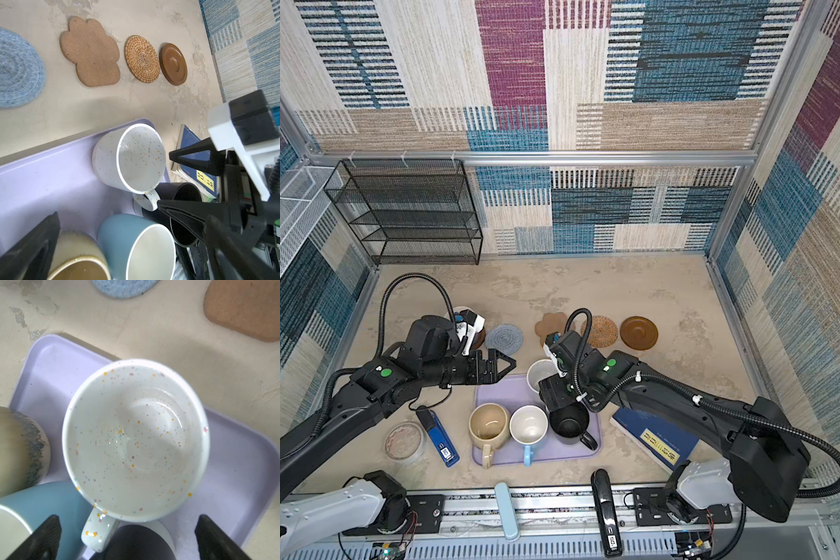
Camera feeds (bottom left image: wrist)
up/down move to align with the black cup @ (125, 554) (tool frame) (inches) = down 1.3
